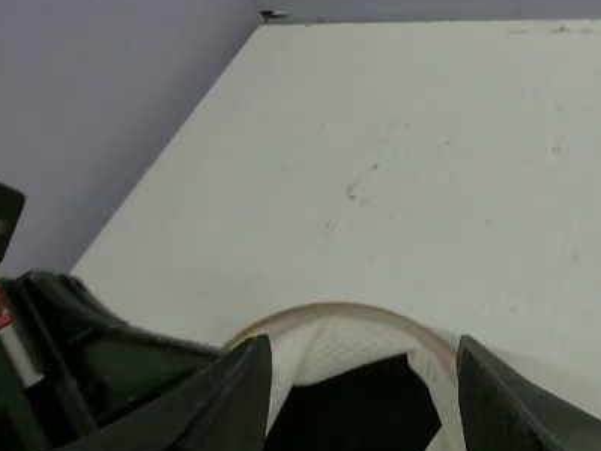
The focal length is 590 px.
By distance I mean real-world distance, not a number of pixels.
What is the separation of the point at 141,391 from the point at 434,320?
0.22 m

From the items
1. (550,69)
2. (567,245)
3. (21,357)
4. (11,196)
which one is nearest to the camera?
(21,357)

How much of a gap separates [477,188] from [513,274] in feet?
0.30

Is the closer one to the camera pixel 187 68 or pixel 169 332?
pixel 169 332

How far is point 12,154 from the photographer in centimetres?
66.4

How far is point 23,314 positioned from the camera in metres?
0.28

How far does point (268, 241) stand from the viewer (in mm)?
558

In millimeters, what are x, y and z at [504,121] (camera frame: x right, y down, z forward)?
(177, -91, 504)

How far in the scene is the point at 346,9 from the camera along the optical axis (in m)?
0.76

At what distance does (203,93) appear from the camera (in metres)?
0.82

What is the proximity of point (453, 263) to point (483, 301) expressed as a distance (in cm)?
4.3

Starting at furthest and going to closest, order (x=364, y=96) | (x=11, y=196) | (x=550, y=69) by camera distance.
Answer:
(x=364, y=96)
(x=550, y=69)
(x=11, y=196)

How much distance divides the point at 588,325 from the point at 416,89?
0.31m

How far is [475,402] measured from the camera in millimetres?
121

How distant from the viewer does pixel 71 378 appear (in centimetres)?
27.3

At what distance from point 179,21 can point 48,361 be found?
0.60 meters

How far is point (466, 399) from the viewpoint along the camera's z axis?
0.13 meters

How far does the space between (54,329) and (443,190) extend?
1.055ft

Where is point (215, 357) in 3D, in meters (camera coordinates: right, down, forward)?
(-0.039, 0.061, 0.275)

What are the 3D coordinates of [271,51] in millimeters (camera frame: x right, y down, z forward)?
(-35, -216, 763)

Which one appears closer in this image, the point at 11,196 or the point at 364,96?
the point at 11,196

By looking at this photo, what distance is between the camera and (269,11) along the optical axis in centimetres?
84.5

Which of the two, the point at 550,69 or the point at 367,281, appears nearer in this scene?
the point at 367,281
